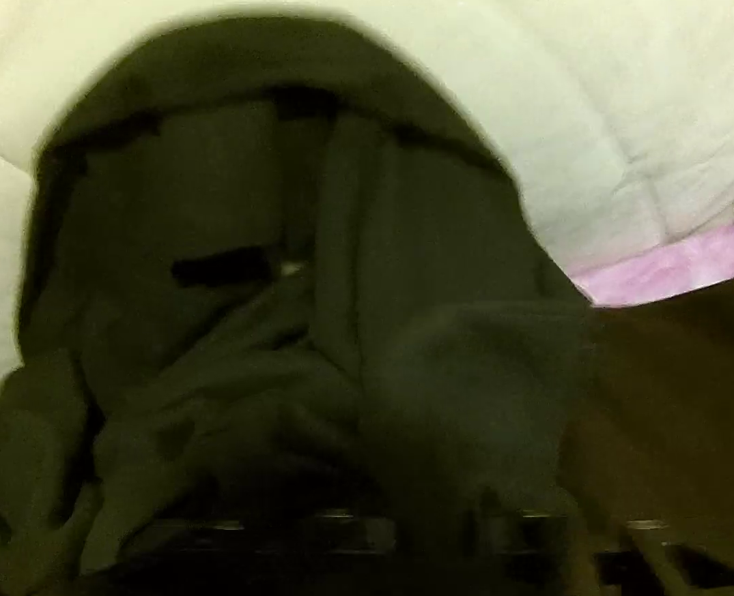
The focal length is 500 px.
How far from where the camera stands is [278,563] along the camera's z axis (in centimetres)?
6.9

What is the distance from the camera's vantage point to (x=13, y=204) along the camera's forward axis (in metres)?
0.31

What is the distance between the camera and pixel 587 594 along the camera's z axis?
0.05 meters

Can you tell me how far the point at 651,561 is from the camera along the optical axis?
5.7 centimetres

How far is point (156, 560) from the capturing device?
0.07 metres

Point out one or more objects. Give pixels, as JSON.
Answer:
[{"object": "white quilt", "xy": [573, 67]}, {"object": "brown cloth", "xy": [696, 408]}]

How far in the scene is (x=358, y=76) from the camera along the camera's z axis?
25.0 cm

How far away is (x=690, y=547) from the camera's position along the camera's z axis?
0.06m
